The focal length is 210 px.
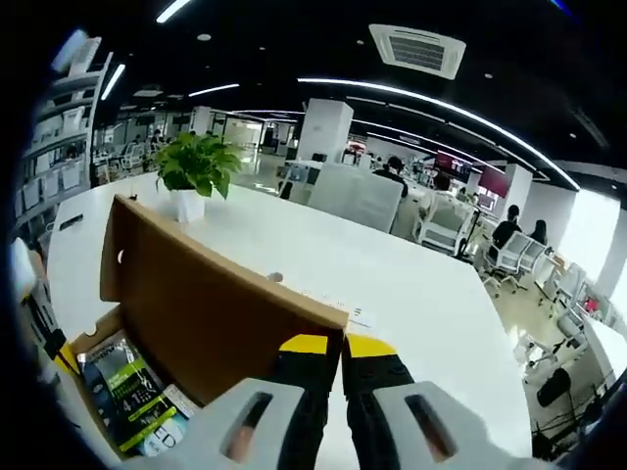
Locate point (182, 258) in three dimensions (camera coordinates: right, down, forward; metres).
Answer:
(-0.106, 0.014, 0.120)

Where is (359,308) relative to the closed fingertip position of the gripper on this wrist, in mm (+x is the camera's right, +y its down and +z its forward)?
(56, 106, 325)

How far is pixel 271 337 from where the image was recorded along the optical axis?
109 mm

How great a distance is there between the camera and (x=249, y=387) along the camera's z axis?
0.05m

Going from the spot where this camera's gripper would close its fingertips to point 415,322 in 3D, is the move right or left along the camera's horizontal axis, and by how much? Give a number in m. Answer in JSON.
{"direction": "right", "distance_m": 0.195}

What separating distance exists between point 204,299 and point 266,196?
3.426 ft

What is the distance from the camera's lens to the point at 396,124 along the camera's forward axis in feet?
15.66

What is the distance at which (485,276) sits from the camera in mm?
2695

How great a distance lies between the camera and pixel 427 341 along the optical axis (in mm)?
383

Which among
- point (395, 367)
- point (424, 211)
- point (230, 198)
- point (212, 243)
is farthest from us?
point (424, 211)

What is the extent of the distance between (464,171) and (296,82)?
12.006 feet

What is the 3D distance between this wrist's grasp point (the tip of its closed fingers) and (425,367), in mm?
325

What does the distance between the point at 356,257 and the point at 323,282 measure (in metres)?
0.20

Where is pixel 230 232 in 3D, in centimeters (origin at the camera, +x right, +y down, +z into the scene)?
(-33.4, -2.1, 63.8)

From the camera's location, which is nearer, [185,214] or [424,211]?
[185,214]

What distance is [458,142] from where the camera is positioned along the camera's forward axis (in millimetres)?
4469

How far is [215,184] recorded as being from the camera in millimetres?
608

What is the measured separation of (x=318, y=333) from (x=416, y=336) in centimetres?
39.3

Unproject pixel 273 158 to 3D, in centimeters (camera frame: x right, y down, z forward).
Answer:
(-152.4, -219.0, 516.6)

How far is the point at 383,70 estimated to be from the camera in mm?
2305

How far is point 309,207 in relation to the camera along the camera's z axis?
1096 mm

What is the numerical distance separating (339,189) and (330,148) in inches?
178.57

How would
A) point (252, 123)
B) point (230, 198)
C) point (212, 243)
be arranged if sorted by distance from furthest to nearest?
point (252, 123), point (230, 198), point (212, 243)

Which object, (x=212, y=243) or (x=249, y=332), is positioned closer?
(x=249, y=332)

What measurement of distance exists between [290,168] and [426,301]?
12.581ft

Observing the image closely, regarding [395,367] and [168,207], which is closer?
[395,367]

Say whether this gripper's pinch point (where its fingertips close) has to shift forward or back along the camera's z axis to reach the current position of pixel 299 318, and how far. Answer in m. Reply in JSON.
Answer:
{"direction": "back", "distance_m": 0.022}
